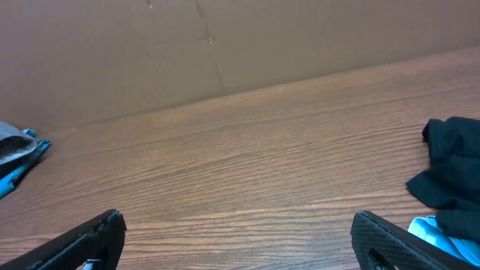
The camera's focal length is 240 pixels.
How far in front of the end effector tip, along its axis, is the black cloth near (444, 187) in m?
0.140

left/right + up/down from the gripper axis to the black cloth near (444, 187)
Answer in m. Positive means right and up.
[0.219, -0.087]

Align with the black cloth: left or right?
right

